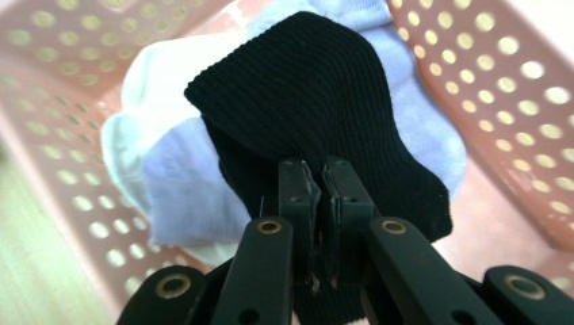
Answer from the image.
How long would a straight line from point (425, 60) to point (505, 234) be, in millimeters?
120 millimeters
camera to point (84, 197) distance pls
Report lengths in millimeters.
138 millimeters
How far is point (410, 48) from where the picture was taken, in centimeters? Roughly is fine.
18 centimeters
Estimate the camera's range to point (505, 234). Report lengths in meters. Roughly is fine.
0.18 meters
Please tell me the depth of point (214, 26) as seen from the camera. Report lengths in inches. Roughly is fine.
8 inches
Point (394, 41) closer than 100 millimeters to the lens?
No
